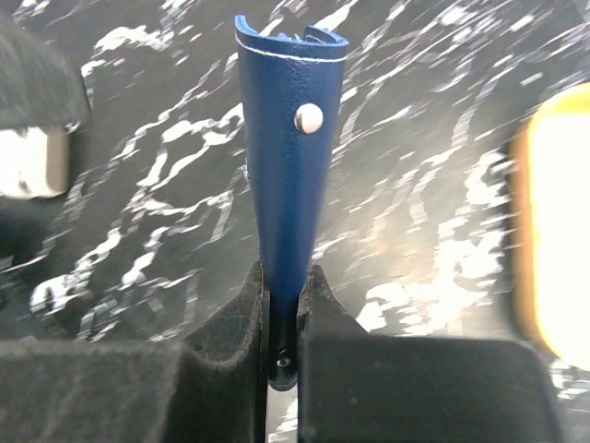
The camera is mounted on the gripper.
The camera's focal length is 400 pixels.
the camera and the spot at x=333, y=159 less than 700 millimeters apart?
Yes.
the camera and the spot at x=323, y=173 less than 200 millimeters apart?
Yes.
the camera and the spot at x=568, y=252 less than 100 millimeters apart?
No.
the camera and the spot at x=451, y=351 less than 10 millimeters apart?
No.
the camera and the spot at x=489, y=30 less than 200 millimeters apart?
No.
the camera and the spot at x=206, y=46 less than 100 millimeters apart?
No.
